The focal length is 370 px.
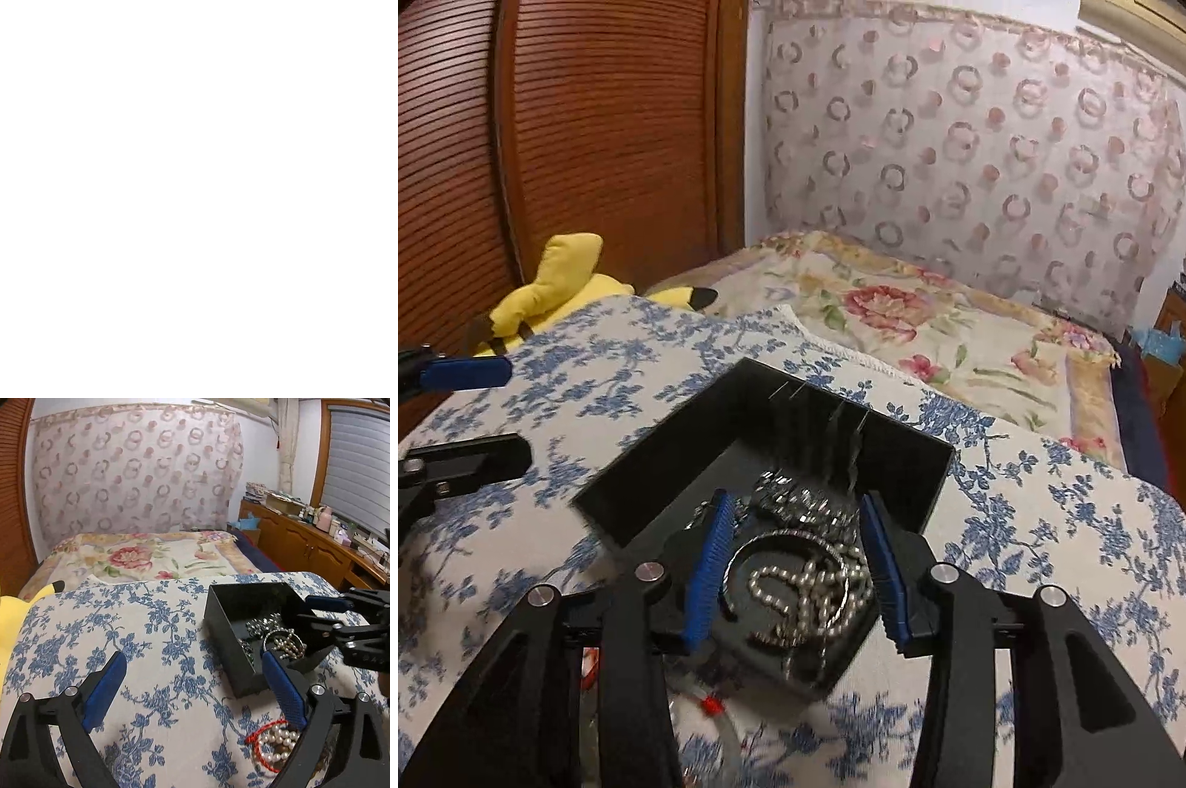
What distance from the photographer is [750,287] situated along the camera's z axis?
0.992 m

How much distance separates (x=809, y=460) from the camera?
21.4 centimetres

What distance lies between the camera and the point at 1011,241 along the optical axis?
1.541 meters

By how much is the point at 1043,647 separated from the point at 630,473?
17.2cm

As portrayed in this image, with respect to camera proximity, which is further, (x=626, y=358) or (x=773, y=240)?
(x=773, y=240)

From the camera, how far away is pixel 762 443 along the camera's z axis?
22.9 centimetres

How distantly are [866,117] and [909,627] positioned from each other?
211.0 centimetres

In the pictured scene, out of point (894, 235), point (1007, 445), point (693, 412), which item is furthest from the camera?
point (894, 235)

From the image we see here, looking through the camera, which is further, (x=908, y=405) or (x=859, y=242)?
(x=859, y=242)

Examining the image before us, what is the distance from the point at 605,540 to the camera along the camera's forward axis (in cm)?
12.6

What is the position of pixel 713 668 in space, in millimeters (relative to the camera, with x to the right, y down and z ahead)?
(-36, 124, 134)

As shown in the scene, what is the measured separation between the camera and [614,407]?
0.875ft

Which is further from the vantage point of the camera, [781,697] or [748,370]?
[748,370]

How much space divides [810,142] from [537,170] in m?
1.597

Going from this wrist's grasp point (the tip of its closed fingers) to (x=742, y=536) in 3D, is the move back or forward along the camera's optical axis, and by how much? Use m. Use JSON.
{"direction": "forward", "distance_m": 0.060}

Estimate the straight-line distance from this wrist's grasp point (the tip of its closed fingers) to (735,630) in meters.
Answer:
0.077

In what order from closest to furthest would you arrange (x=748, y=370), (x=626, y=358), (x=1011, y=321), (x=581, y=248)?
(x=748, y=370)
(x=626, y=358)
(x=581, y=248)
(x=1011, y=321)

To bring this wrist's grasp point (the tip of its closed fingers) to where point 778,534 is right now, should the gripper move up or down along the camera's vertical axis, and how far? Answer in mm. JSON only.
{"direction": "down", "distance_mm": 28}

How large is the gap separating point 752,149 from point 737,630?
2292 millimetres

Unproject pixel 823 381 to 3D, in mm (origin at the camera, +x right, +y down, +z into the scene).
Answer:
(25, -10, 295)

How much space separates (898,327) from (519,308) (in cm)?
85.2

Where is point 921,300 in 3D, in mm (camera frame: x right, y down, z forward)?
(395, -288, 1069)

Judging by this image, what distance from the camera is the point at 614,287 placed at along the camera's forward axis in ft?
2.041

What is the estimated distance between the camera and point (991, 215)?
152.1cm

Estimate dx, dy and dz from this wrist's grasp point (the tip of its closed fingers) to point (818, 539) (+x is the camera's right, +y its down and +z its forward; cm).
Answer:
(1.0, 2.8, 4.5)

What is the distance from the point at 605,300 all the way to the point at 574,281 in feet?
0.713

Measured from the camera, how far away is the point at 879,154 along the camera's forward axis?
1615 millimetres
